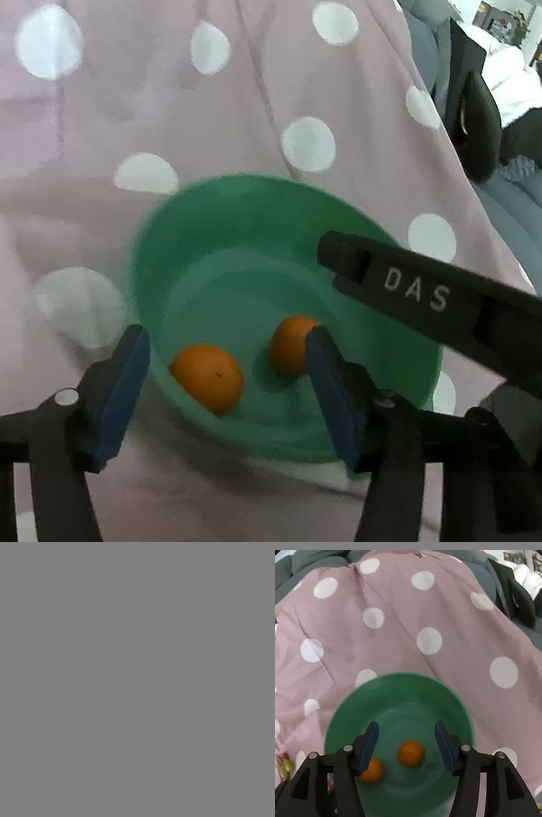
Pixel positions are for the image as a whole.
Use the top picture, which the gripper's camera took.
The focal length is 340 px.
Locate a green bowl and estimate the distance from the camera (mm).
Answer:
(230,219), 259 mm

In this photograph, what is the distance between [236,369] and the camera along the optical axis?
193mm

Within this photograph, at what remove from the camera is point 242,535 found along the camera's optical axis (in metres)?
0.13

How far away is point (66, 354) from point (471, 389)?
1.250 feet

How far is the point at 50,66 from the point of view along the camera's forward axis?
0.689 ft

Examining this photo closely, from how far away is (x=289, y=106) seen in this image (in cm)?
37.3

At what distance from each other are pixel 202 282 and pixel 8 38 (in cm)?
27.6

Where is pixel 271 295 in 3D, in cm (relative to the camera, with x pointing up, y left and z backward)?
(-2.1, 0.0, -27.5)

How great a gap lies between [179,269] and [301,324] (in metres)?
0.10

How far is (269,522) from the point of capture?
0.14 m

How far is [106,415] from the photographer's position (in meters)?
0.07

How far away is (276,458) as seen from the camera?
0.13 m

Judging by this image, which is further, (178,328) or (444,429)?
(178,328)

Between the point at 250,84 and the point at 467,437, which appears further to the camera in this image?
the point at 250,84

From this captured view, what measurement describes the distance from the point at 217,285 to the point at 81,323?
4.32 inches

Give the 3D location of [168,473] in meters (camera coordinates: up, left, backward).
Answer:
(-0.101, 0.047, -0.139)

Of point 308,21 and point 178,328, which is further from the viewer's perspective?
point 308,21

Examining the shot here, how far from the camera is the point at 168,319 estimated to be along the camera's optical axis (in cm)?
22.5
